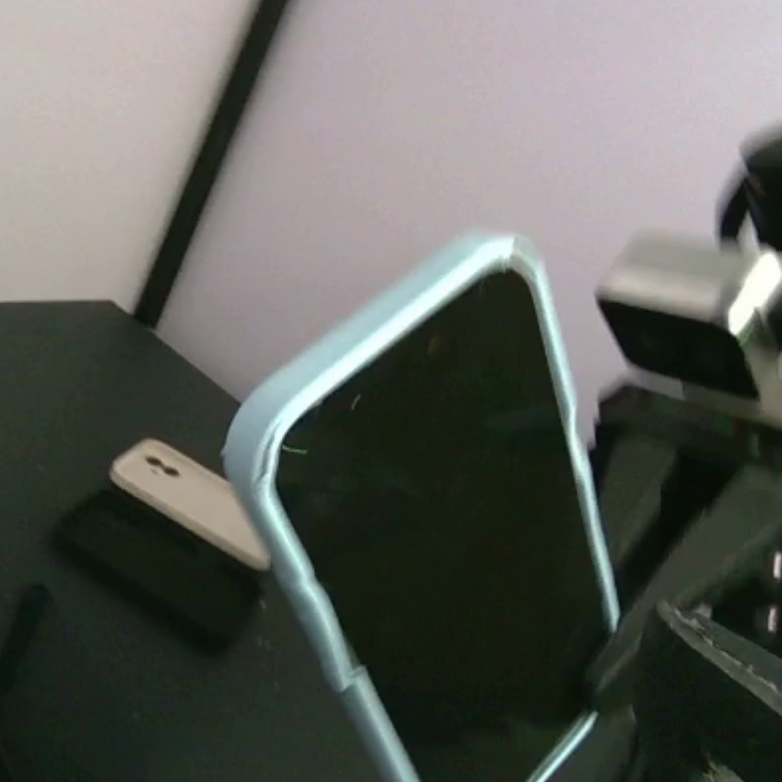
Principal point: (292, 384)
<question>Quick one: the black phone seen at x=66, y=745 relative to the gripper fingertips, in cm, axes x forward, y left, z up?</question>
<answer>(31.3, 12.0, -15.7)</answer>
